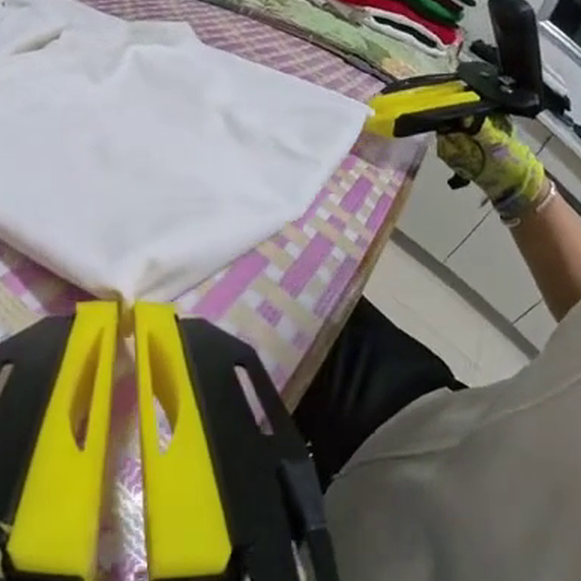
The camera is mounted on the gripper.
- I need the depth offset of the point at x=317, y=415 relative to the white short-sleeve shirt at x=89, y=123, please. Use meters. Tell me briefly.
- 0.229 m farther.
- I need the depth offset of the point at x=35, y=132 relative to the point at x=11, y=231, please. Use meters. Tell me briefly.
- 0.052 m farther.
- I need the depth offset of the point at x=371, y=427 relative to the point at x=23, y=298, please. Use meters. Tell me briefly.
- 0.291 m farther.
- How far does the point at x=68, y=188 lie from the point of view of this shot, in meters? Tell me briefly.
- Its depth is about 0.207 m.
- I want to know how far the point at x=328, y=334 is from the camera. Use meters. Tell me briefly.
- It's roughly 0.243 m from the lens.
